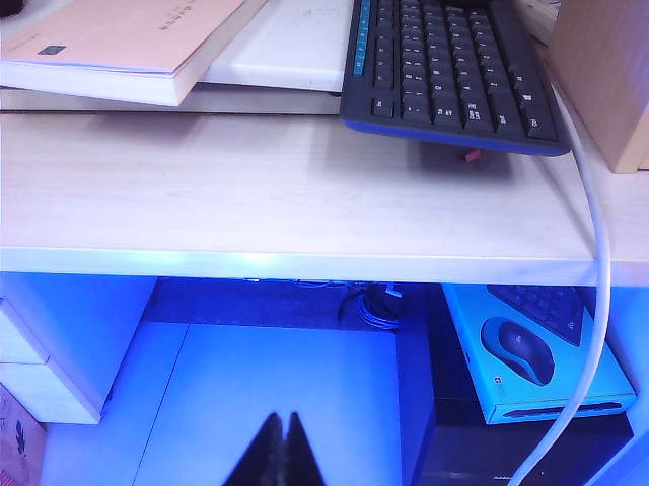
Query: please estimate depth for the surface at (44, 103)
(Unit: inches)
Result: Around 15.6 in.
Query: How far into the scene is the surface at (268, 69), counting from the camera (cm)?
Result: Roughly 36.1 cm from the viewpoint.
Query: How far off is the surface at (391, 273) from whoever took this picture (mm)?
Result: The depth is 285 mm.
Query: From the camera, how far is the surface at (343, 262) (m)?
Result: The surface at (343, 262) sits about 0.287 m away.
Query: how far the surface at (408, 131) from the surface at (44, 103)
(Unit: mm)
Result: About 319 mm.
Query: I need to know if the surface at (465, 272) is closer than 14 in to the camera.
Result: Yes
